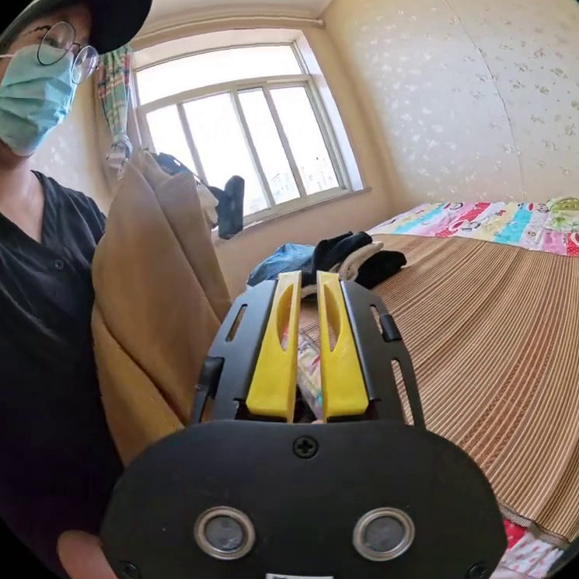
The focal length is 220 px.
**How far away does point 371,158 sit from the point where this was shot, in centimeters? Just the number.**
204.2

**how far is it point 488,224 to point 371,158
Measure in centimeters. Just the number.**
158.4

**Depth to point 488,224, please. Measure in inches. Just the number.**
35.9

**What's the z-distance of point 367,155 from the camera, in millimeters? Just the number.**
2024

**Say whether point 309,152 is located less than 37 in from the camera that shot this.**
no

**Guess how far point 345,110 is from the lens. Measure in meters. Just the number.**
1.847

